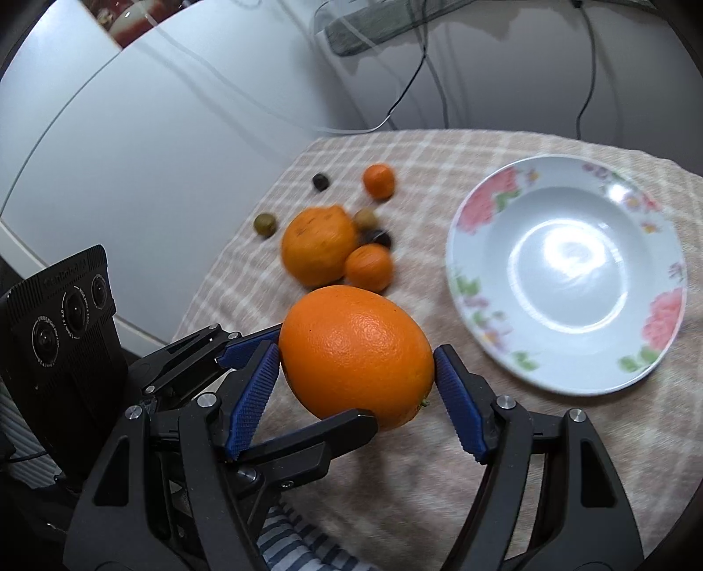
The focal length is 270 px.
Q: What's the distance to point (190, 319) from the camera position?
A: 355 mm
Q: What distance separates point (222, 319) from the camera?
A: 303 mm
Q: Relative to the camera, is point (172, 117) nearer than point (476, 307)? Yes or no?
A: no
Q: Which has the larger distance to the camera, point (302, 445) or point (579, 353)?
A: point (579, 353)
